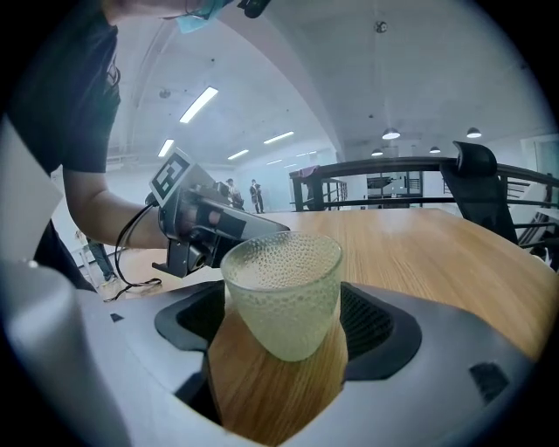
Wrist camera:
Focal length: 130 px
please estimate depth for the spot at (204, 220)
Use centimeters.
~13.0 centimeters
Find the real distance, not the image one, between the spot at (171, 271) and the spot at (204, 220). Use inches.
~3.3 inches
